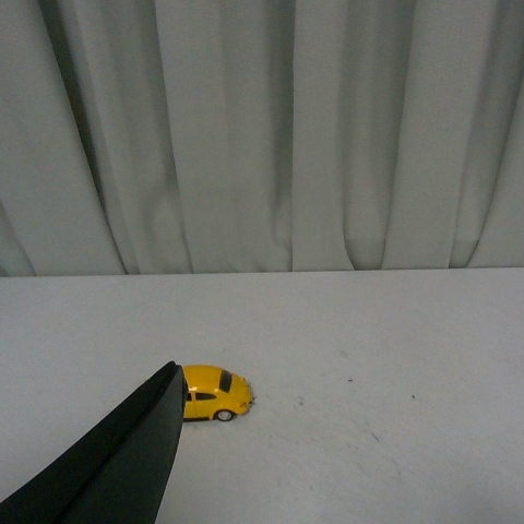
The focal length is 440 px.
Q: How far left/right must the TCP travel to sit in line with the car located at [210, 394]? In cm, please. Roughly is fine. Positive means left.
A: 9
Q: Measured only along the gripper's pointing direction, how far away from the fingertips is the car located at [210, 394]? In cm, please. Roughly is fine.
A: 18
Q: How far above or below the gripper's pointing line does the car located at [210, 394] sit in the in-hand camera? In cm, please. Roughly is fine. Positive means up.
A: -20
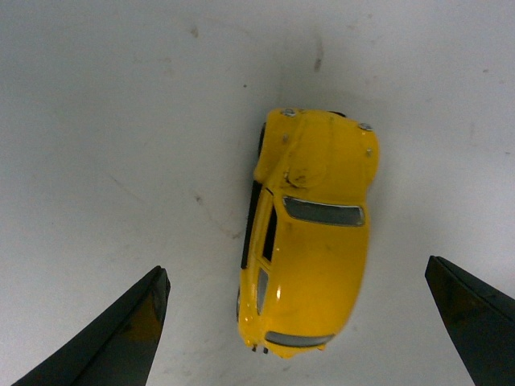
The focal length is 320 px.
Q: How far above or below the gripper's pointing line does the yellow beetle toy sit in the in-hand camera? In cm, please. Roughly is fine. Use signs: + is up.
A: 1
